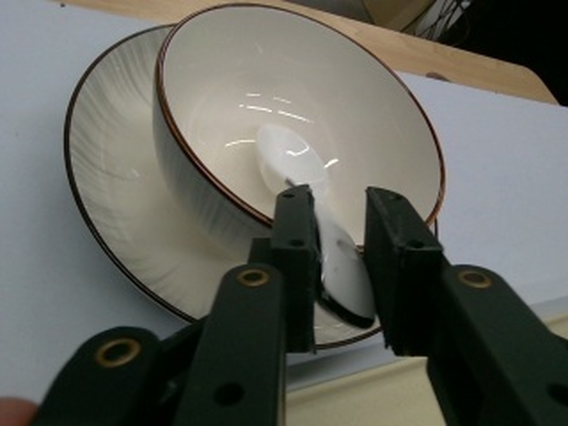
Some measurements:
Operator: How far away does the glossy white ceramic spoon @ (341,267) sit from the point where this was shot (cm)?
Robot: That's 9.2 cm.
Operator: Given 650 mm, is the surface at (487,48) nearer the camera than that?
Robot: Nope.
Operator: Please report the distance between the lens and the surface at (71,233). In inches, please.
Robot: The camera is 6.3 in from the surface at (71,233).
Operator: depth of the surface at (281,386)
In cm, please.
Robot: It's 5.3 cm away.
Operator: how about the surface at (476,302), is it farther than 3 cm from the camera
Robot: Yep.
